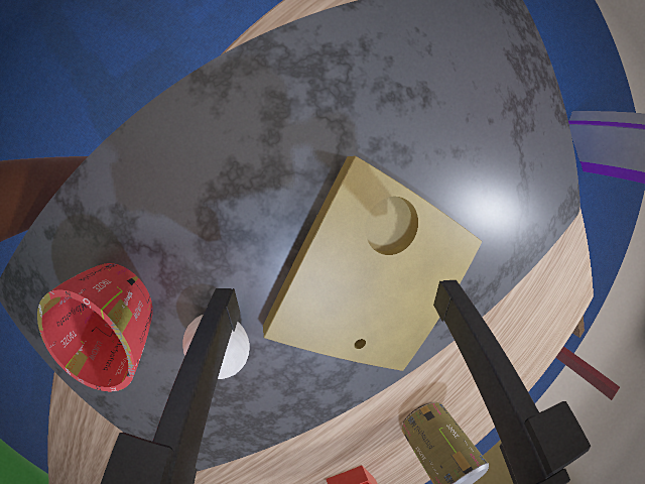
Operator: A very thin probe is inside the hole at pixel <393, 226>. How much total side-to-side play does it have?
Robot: about 43 mm
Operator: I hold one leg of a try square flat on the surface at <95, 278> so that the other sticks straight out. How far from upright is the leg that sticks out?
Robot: about 85 degrees
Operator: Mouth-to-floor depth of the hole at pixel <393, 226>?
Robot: about 10 mm
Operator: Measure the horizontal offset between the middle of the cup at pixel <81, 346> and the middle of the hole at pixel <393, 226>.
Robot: about 221 mm
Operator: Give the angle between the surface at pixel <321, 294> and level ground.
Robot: about 0 degrees
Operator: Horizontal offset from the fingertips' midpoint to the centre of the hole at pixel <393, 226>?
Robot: about 60 mm
